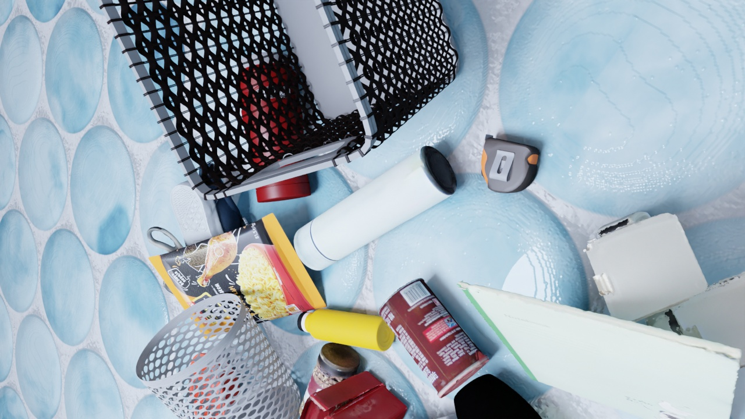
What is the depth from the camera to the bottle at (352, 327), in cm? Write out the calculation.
Opposite edges: (297, 319), (395, 336)
Real size across the view ≈ 13.3 cm
Size in pixels = √((395 − 297)² + (336 − 319)²) = 99 px
Focal length ≈ 530 px
Distance from the camera = focal length × real size / size in pixels = 530 × 13.3 / 99 = 71.2 cm
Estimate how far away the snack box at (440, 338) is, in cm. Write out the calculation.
Opposite edges: (394, 292), (467, 380)
Real size across the view ≈ 13.3 cm
Size in pixels = √((467 − 394)² + (380 − 292)²) = 114 px
Distance from the camera = focal length × real size / size in pixels = 530 × 13.3 / 114 = 61.8 cm
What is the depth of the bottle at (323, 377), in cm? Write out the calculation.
Opposite edges: (331, 343), (302, 418)
Real size across the view ≈ 11.2 cm
Size in pixels = √((331 − 302)² + (418 − 343)²) = 80 px
Distance from the camera = focal length × real size / size in pixels = 530 × 11.2 / 80 = 74.2 cm
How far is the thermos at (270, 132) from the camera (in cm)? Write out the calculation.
Opposite edges: (265, 62), (281, 200)
Real size across the view ≈ 19.9 cm
Size in pixels = √((281 − 265)² + (200 − 62)²) = 139 px
Distance from the camera = focal length × real size / size in pixels = 530 × 19.9 / 139 = 75.9 cm
